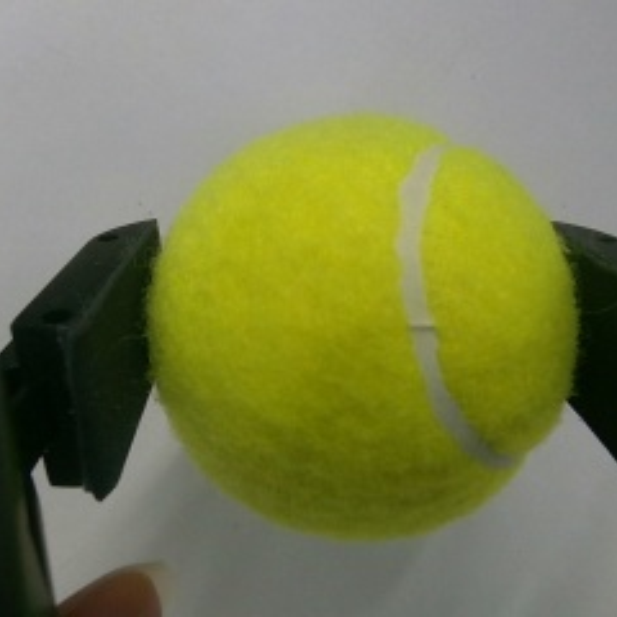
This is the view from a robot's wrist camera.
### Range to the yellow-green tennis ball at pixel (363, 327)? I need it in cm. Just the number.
7.5

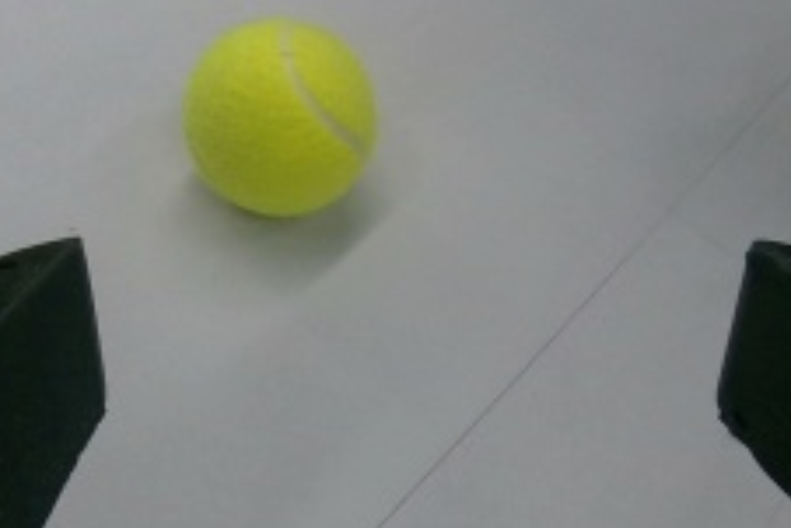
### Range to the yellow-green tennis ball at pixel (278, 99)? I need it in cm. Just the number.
23.4

